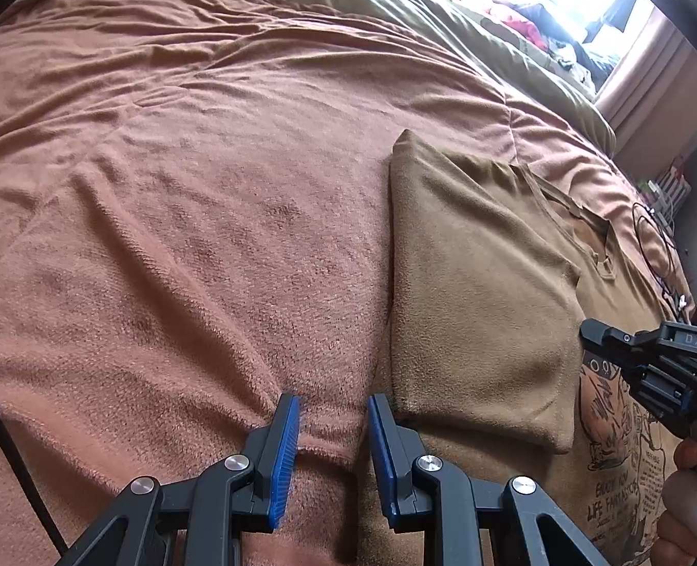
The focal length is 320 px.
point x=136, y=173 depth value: 0.159 metres
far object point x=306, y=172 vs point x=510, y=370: Point x=306, y=172
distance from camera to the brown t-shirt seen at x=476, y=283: 0.175 metres
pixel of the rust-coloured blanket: x=172, y=194
